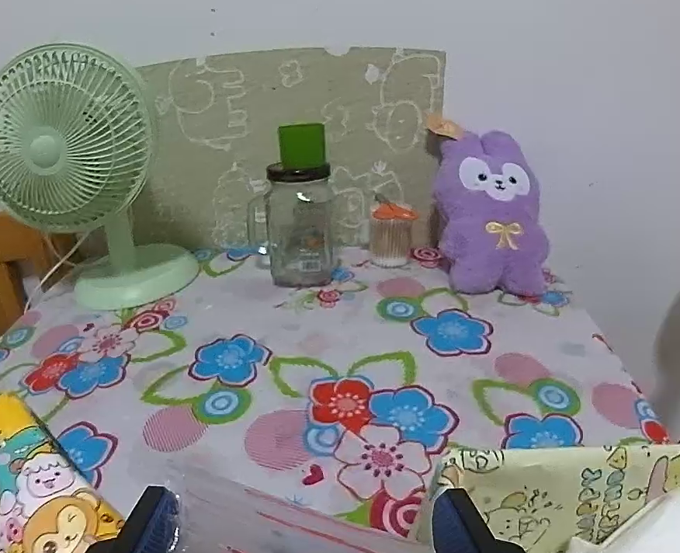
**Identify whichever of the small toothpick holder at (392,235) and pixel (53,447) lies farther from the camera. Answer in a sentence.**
Comparing how far the small toothpick holder at (392,235) and pixel (53,447) are from the camera, the farther is the small toothpick holder at (392,235).

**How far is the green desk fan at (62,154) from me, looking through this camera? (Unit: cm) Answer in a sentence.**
Seen from the camera, the green desk fan at (62,154) lies at a depth of 40.8 cm.

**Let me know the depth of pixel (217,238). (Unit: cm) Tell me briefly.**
Pixel (217,238) is at a depth of 68.9 cm.

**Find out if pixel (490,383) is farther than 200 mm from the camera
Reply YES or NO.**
YES

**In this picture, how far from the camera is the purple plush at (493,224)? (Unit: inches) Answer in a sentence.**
From where the picture was taken, the purple plush at (493,224) is about 21.0 in away.

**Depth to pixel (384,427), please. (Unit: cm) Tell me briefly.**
Pixel (384,427) sits 34.1 cm from the camera.

